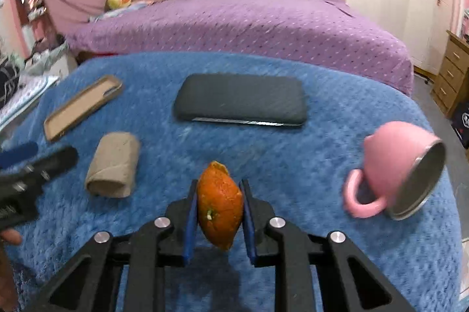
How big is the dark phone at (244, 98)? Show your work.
Physical span ≈ 15.2 cm
Edges: (177, 95), (305, 102)
Span in pixels = sqrt((305 - 177)^2 + (102 - 95)^2) = 128 px
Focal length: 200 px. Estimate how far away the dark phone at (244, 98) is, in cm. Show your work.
Distance = focal length * physical span / span in pixels = 200 * 15.2 / 128 = 23.8 cm
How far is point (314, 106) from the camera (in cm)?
22.4
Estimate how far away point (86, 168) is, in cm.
18.6
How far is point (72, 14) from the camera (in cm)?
108.4
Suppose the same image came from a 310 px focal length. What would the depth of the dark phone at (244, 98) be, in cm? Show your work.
Distance = focal length * physical span / span in pixels = 310 * 15.2 / 128 = 36.8 cm
